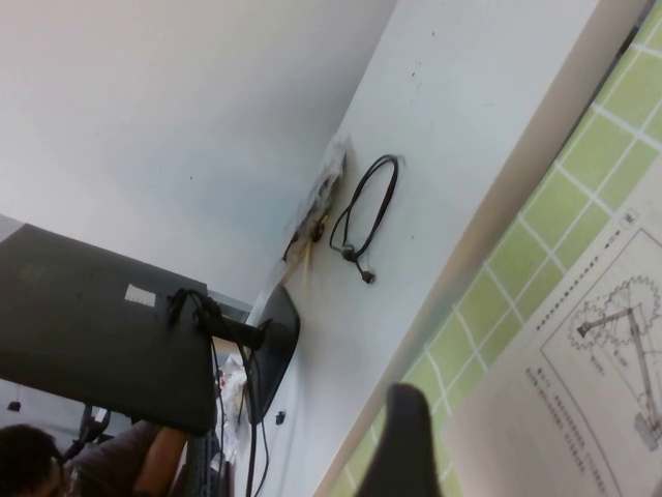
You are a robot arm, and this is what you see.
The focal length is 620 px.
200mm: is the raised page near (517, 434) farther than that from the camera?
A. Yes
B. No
A.
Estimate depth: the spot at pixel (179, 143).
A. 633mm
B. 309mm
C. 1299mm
C.
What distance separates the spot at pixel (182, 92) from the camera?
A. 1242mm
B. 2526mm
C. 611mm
A.
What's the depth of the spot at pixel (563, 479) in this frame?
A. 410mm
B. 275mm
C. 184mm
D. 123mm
B.
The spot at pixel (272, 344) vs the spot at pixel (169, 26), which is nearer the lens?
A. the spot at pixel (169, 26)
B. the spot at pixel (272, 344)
B.
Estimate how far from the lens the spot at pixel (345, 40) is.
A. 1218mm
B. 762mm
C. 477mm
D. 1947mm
A.
